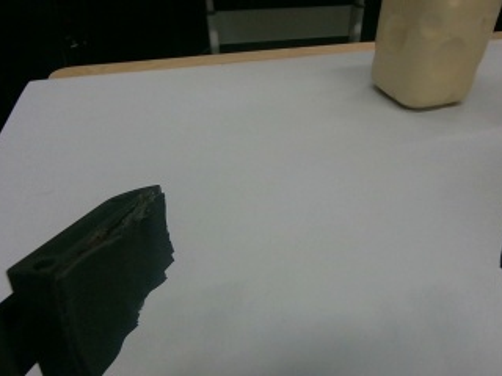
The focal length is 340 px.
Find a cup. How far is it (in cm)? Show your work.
Position in the image: (432, 47)
Edges: (375, 54), (483, 54)
Size in the image = 483 - 375 = 108 px
Physical size ≈ 9.8 cm
Distance from the camera = focal length × physical size / size in the image = 340 × 9.8 / 108 = 30.9 cm
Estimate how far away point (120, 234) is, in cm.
6.8
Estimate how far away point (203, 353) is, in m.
0.145
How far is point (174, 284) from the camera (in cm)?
17.2
